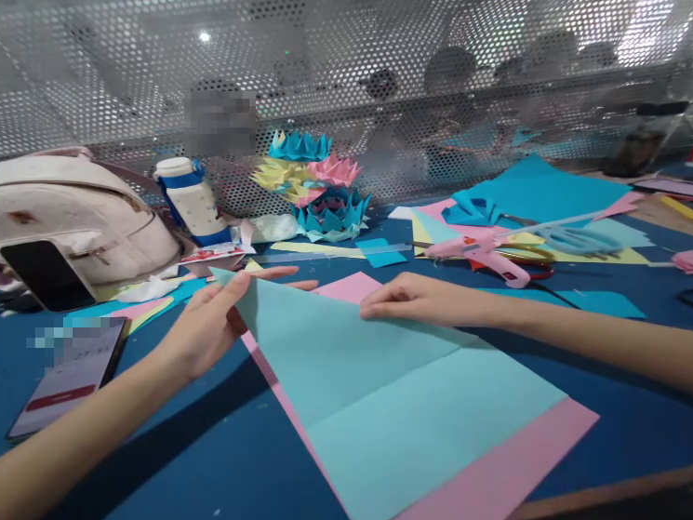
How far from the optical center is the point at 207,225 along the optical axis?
51.0 centimetres

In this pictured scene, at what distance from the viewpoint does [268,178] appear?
0.483m

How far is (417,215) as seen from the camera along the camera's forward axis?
60.1cm

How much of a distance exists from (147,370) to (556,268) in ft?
1.636

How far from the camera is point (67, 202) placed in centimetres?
35.1

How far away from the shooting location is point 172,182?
446 mm

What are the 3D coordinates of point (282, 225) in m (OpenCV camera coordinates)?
(-0.129, -0.090, 0.555)

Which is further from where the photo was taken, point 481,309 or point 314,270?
point 314,270

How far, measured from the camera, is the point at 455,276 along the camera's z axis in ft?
1.465

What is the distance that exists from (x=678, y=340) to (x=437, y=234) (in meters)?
0.337

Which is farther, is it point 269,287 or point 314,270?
point 314,270

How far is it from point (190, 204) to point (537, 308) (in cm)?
51.1

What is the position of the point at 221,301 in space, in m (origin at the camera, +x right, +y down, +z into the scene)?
(-0.109, 0.047, 0.244)

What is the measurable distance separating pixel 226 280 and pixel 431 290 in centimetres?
19.0

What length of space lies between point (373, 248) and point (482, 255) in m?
0.173

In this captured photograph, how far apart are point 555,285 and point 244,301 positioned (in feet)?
1.274

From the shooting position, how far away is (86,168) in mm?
366

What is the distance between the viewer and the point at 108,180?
1.262 ft

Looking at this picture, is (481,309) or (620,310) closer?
(481,309)

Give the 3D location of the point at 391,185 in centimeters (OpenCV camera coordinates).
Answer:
(11.2, -25.4, 73.6)

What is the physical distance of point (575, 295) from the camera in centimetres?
39.6
